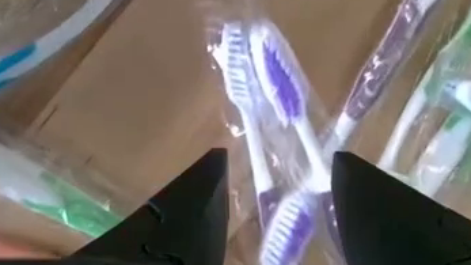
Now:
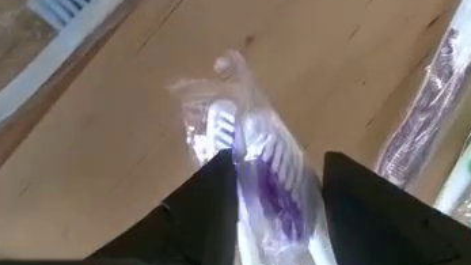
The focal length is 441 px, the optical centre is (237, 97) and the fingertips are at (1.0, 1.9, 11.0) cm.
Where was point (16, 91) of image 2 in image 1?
[86, 14]
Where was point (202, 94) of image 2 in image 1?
[218, 13]
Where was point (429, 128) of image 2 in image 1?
[398, 52]
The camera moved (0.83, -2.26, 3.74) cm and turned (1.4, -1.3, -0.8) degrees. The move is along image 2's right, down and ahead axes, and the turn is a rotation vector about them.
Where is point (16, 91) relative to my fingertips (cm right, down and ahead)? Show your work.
In image 1: (86, 14)
Lens distortion: small
Corrected for the turn = (86, 14) rotated by (-1.4, 1.3, 0.8) degrees = (99, 24)
Shift in x = 99 − 16 = 83 px
Pixels from centre = 99 − 237 = -138 px
Depth = (focal length × move right − pixels from centre × move ahead) ÷ shift = (441 × 0.83 − (-138) × 3.74) ÷ 83 = (366.03 − (-516.12)) ÷ 83 = 882.15 ÷ 83 = 10.6 cm
Right of the camera = (x − centre x) × depth ÷ focal length = (16 − 237) × 10.6 ÷ 441 = -5.3 cm
Down from the camera = (y − centre y) × depth ÷ focal length = (91 − 97) × 10.6 ÷ 441 = -0.1 cm
Offset = (right, down, depth) − fingertips = (-5.3, -0.1, 10.6) − (1.0, 1.9, 11.0) = (-6.3, -2.0, -0.4) cm
Between the fingers? no
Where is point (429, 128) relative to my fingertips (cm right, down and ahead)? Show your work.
In image 1: (398, 52)
Lens distortion: small
Corrected for the turn = (398, 52) rotated by (-1.4, 1.3, 0.8) degrees = (410, 65)
Shift in y = 65 − 128 = -63 px
Pixels from centre = 65 − 97 = -32 px
Depth = (focal length × move down − pixels from centre × move ahead) ÷ shift = (441 × (-2.26) − (-32) × 3.74) ÷ (-63) = (-996.66 − (-119.68)) ÷ (-63) = -876.98 ÷ (-63) = 13.9 cm
Right of the camera = (x − centre x) × depth ÷ focal length = (429 − 237) × 13.9 ÷ 441 = 6.1 cm
Down from the camera = (y − centre y) × depth ÷ focal length = (128 − 97) × 13.9 ÷ 441 = 1.0 cm
Offset = (right, down, depth) − fingertips = (6.1, 1.0, 13.9) − (1.0, 1.9, 11.0) = (5.1, -0.9, 2.9) cm
Between the fingers? no
